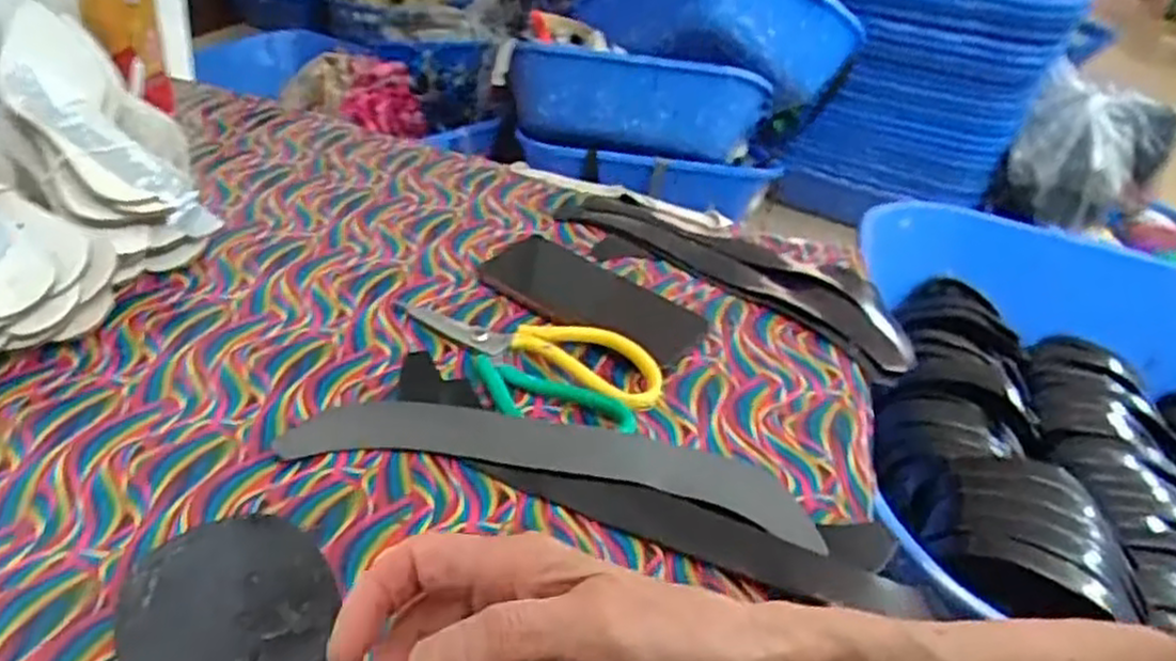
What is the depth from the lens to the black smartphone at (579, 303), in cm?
58.3
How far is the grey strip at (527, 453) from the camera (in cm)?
43.9
